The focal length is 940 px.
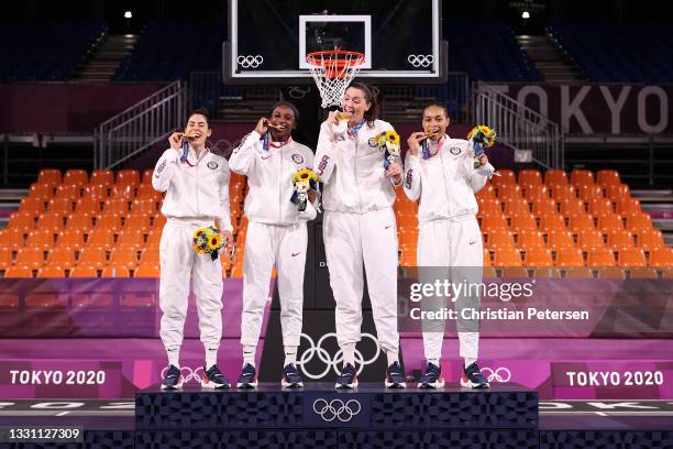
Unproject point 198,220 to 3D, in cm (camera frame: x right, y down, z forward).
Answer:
(-101, -3, 688)

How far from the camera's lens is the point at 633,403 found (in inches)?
327

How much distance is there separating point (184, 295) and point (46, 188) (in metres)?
7.86

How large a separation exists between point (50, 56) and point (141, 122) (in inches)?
201

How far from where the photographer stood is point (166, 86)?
1505 centimetres

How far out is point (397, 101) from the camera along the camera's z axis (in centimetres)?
1552

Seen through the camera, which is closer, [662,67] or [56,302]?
[56,302]

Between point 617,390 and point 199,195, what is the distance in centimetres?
473

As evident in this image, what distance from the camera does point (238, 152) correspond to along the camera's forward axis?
6770 mm

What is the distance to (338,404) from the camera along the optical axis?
20.8 feet

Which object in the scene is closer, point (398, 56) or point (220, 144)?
point (398, 56)

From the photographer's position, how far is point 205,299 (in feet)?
22.4

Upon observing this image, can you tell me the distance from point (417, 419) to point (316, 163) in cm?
193

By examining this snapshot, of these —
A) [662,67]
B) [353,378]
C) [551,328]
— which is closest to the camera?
[353,378]

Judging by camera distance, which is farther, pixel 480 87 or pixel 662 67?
pixel 662 67

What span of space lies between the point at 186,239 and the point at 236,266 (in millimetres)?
4155

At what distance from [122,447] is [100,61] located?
15.5 meters

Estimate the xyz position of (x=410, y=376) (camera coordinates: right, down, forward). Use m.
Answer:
(0.68, 1.39, 8.59)

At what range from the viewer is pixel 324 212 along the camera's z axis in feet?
22.2

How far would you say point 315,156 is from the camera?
22.8 ft

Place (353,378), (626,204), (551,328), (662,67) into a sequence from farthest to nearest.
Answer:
(662,67) → (626,204) → (551,328) → (353,378)

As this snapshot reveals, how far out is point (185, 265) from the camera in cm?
681

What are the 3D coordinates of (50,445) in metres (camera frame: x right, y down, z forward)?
(-1.93, 1.49, 6.34)
